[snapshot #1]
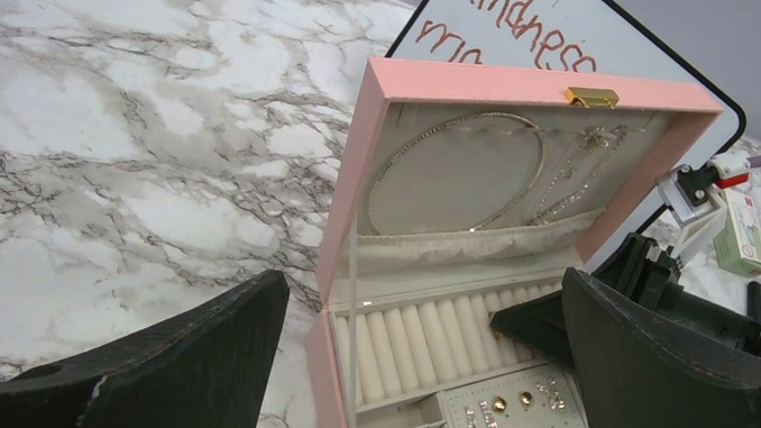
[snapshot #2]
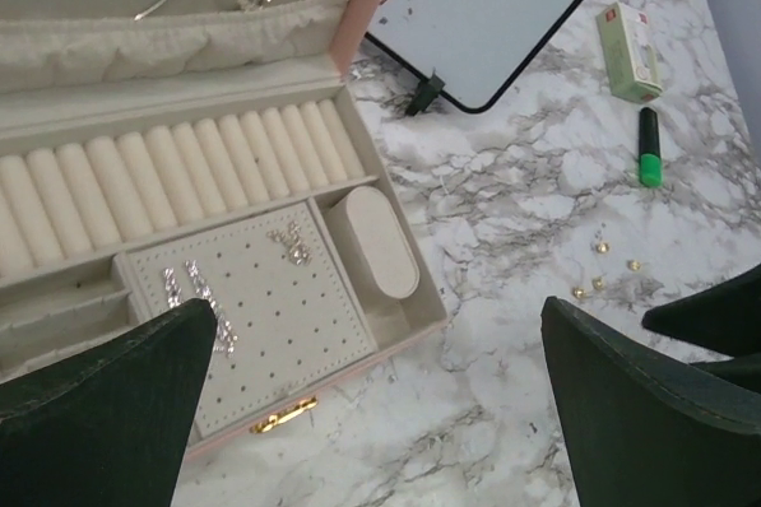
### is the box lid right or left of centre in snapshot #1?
right

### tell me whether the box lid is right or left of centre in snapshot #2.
left

